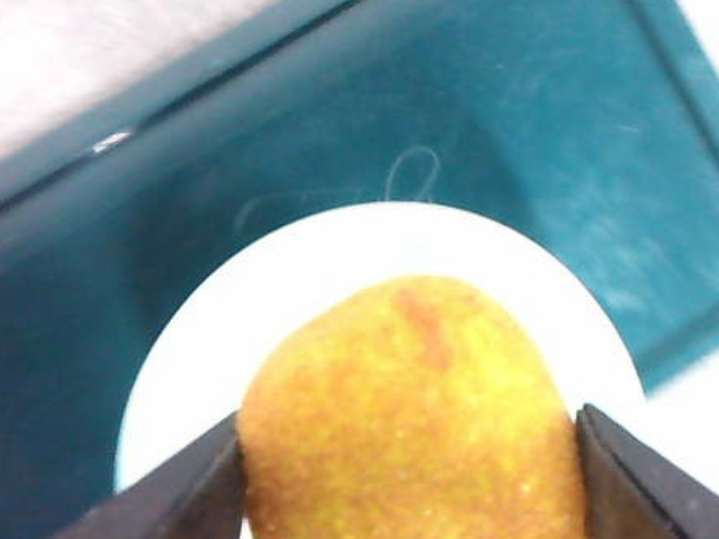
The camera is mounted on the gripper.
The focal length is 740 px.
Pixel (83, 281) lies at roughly 0.23 metres from the camera.
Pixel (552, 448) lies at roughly 0.10 metres from the camera.
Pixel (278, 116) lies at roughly 0.23 metres from the camera.
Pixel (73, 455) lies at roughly 0.23 metres from the camera.
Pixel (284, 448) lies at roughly 0.10 metres from the camera.
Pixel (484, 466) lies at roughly 0.10 metres from the camera.
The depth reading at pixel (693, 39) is 0.23 metres.
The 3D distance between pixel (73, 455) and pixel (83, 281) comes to 0.05 metres.
